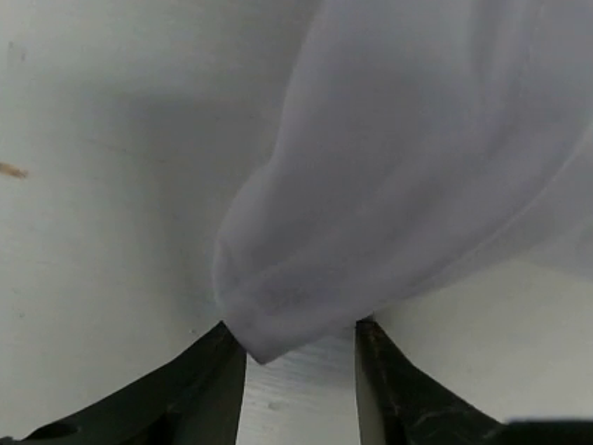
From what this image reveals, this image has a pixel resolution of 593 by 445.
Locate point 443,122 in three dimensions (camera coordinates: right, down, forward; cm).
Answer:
(2.7, -1.8, 10.3)

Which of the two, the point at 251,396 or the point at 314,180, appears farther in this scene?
the point at 251,396

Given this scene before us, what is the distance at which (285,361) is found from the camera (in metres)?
0.160

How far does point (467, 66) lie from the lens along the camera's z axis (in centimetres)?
9.5

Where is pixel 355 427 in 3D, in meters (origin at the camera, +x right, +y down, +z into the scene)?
(0.020, 0.069, 0.181)

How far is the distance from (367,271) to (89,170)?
6.6 cm

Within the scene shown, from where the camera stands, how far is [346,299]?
0.132 m

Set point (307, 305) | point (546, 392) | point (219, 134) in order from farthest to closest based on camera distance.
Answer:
point (546, 392)
point (307, 305)
point (219, 134)

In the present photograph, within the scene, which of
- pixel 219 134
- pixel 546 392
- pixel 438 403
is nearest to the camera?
pixel 438 403

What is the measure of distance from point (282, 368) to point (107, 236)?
0.211 feet

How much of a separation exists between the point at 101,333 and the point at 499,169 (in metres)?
0.119

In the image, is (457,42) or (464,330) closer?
(457,42)

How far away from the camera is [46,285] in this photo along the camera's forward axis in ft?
0.493

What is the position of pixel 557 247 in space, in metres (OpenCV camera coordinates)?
(0.058, 0.006, 0.120)

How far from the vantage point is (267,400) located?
6.93 inches

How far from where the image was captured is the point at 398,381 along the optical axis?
3.78 inches

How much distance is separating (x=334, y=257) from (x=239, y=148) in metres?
0.033

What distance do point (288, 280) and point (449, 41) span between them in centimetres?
6.5

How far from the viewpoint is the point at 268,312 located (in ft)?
0.454

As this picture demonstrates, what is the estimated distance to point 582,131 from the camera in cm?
9.9

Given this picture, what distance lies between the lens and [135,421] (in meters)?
0.079

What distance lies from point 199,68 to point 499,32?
5.2 centimetres

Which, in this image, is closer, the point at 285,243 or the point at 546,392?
the point at 285,243
